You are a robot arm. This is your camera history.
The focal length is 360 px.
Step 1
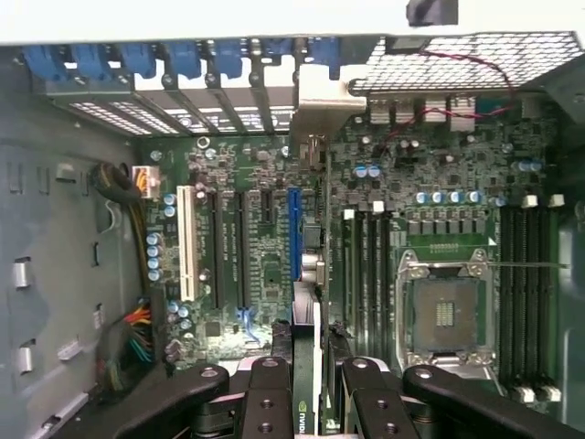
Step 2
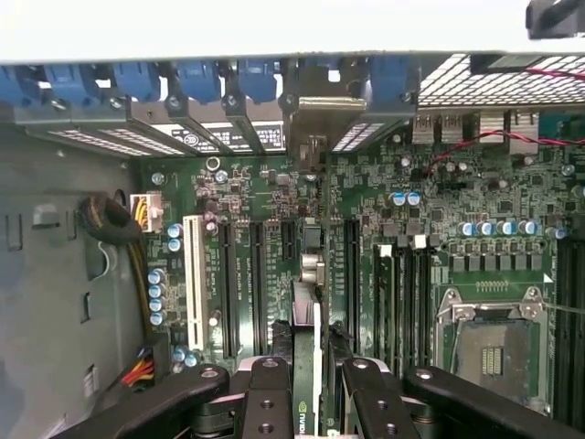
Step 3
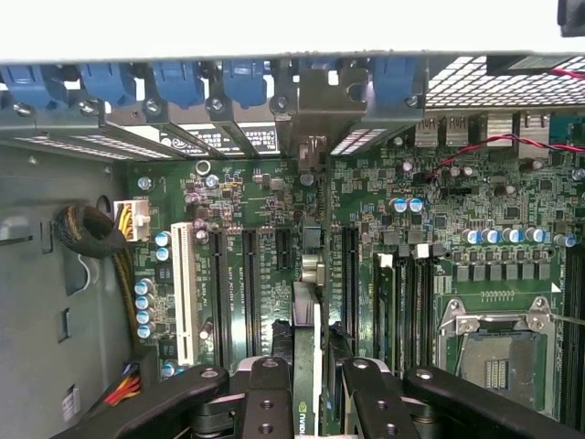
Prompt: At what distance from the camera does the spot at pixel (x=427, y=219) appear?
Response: 22.5 cm

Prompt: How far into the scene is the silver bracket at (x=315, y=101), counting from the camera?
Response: 11.2 cm

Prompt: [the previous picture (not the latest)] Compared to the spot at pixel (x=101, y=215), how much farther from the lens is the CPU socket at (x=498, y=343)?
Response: 6.6 cm

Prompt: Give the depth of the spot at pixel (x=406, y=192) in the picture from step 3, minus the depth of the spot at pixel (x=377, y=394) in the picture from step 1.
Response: 13.5 cm

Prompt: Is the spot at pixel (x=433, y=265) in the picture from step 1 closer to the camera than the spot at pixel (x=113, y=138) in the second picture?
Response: No

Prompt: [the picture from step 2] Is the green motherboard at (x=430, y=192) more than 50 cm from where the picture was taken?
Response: No

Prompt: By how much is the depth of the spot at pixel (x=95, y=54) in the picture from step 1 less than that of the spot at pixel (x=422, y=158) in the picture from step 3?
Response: 6.9 cm

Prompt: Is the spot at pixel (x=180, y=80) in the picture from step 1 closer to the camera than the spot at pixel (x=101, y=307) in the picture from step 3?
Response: Yes

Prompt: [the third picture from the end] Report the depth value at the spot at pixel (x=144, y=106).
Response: 19.2 cm

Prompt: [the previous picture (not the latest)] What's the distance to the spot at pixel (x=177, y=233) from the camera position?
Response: 23.1 cm

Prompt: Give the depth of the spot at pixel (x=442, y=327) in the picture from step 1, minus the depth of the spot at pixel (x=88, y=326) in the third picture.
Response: 9.4 cm

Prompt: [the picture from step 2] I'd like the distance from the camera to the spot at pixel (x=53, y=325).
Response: 15.8 cm

